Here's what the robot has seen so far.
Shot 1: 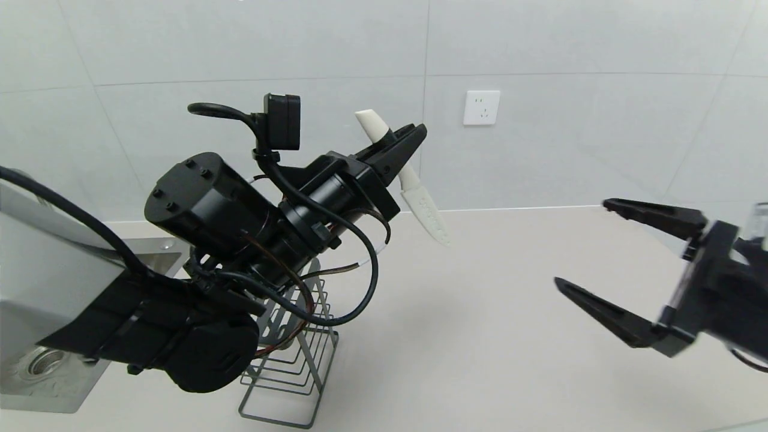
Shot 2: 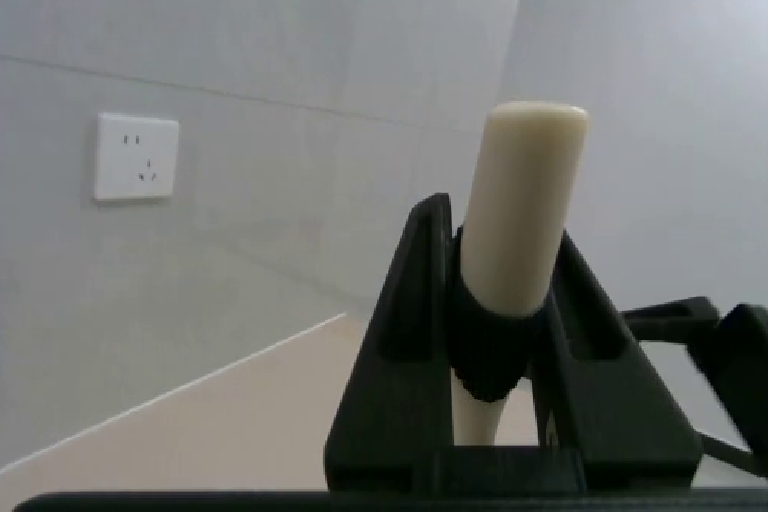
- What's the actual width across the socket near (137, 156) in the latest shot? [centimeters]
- 8.7 centimetres.
